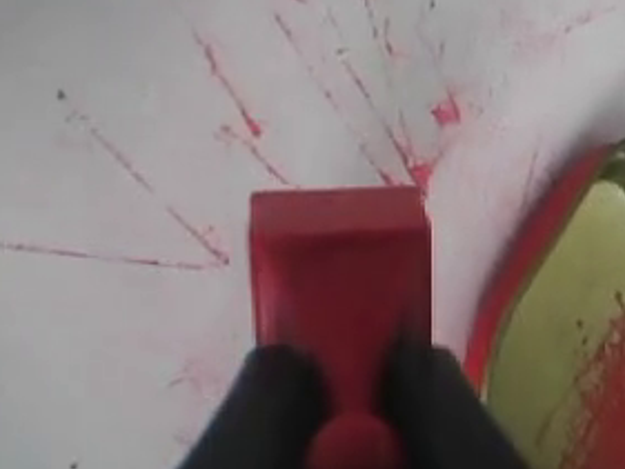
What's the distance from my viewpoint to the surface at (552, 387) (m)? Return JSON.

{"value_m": 0.224}

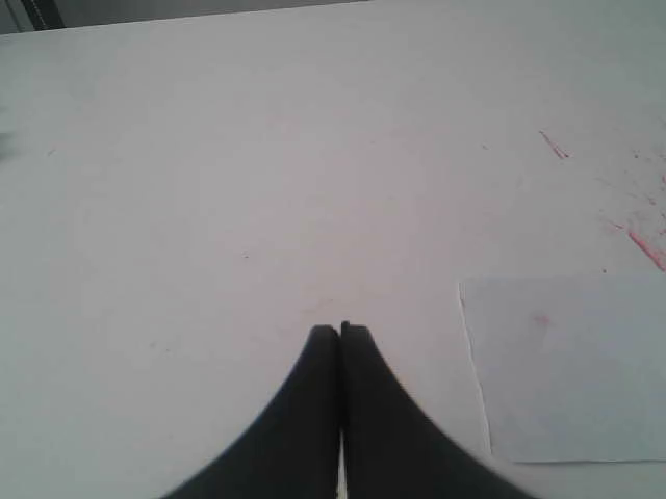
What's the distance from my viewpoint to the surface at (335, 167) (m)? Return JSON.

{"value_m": 0.400}

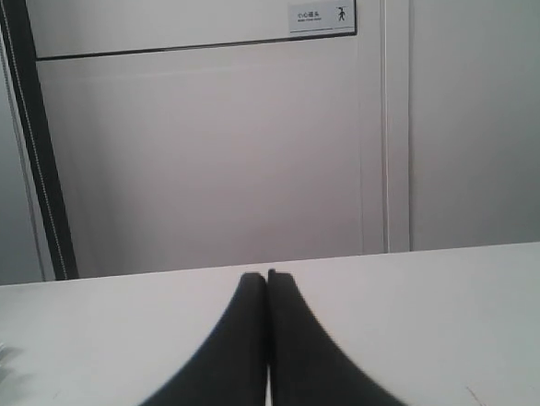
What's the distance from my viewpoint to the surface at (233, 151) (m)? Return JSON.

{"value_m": 1.019}

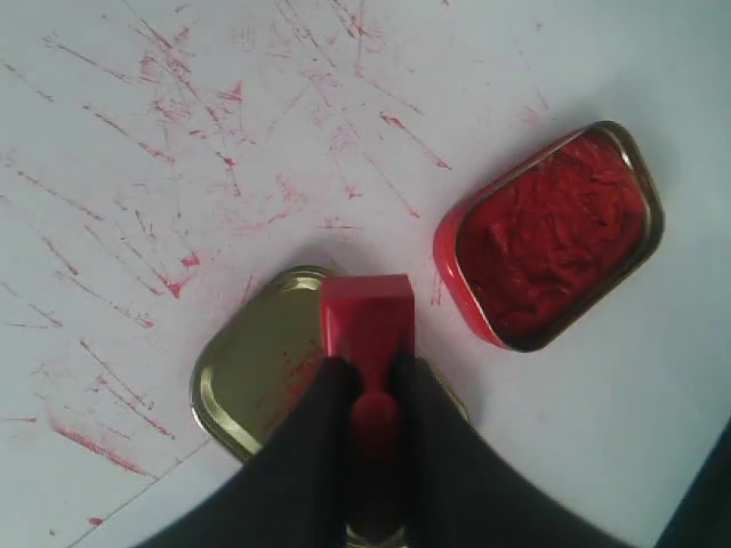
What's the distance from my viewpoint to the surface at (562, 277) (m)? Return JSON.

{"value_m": 0.310}

